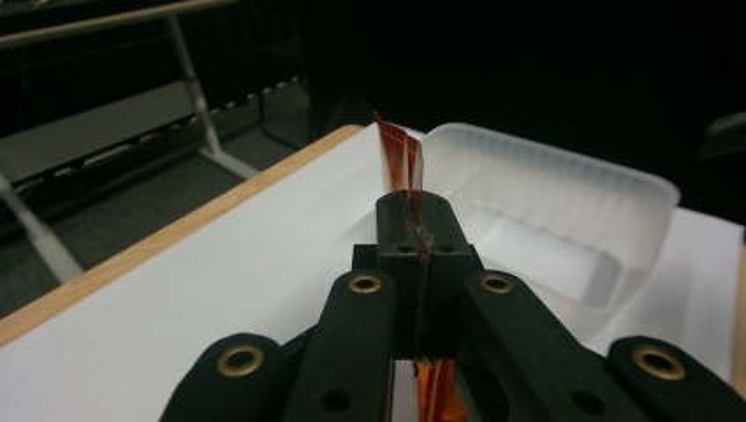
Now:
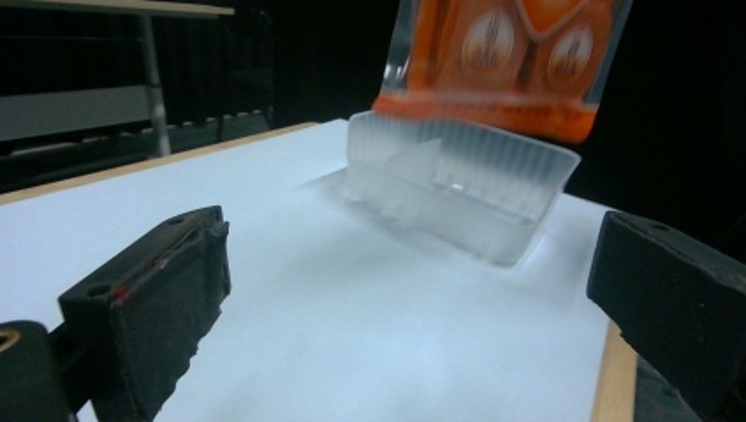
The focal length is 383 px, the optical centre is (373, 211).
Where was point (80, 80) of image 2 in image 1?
[124, 87]
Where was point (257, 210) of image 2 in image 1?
[298, 282]
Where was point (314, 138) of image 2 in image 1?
[350, 156]
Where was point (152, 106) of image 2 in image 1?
[193, 100]
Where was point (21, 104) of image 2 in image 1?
[80, 123]
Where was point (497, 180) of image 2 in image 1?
[566, 207]
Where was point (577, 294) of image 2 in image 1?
hidden
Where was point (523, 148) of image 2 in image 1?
[597, 173]
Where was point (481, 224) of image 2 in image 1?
[551, 294]
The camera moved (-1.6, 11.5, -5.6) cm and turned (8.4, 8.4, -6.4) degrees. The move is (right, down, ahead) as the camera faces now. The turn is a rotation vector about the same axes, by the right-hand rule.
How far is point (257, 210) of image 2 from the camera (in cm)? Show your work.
Same point in image 1: (298, 282)
Lens distortion: small
With the camera's turn undone = (298, 282) rotated by (-8.4, -8.4, 6.4) degrees = (222, 334)
Disparity in y = 334 - 210 = 124 px
Pixels from centre = 334 - 211 = 123 px
Depth = (focal length × move down - pixels from centre × move ahead) / disparity = (383 × 11.5 - 123 × (-5.6)) / 124 = (4404.5 - (-688.8)) / 124 = 5093.3 / 124 = 41.1 cm
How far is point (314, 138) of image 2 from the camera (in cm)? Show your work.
Same point in image 1: (350, 156)
Lens distortion: small
With the camera's turn undone = (350, 156) rotated by (-8.4, -8.4, 6.4) degrees = (297, 207)
Disparity in y = 207 - 138 = 69 px
Pixels from centre = 207 - 211 = -4 px
Depth = (focal length × move down - pixels from centre × move ahead) / disparity = (383 × 11.5 - (-4) × (-5.6)) / 69 = (4404.5 - 22.4) / 69 = 4382.1 / 69 = 63.5 cm
